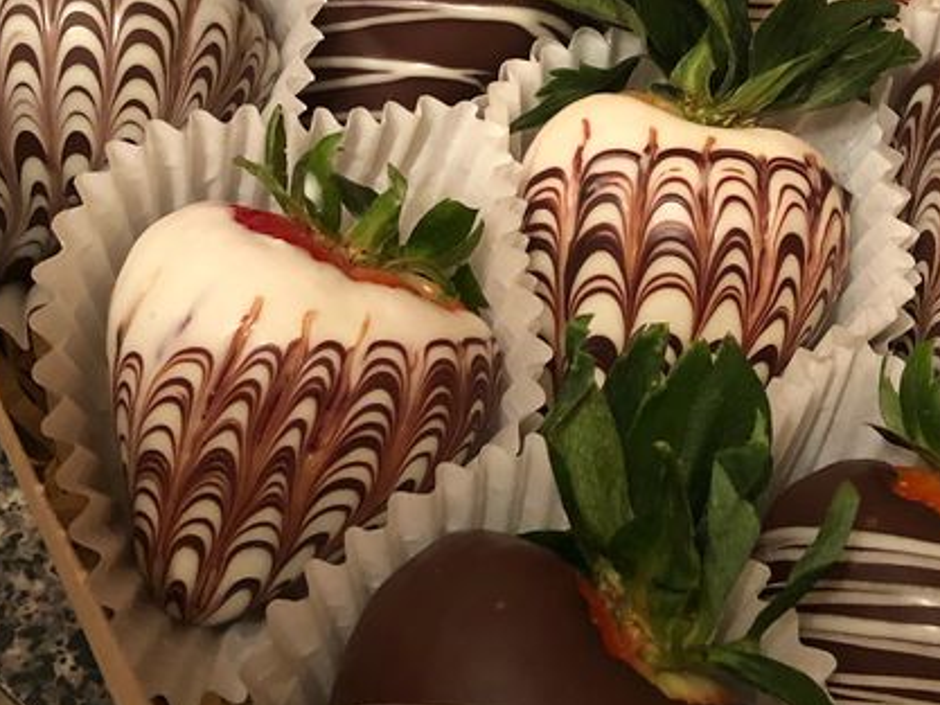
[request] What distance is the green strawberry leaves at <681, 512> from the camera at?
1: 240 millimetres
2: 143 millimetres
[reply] 1
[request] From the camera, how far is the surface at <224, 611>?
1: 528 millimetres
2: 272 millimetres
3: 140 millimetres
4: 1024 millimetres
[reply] 2
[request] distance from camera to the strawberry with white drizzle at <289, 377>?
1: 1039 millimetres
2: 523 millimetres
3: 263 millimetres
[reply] 3
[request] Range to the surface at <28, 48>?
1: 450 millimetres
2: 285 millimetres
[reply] 2
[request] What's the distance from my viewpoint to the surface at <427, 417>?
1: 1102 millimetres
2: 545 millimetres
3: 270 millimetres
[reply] 3
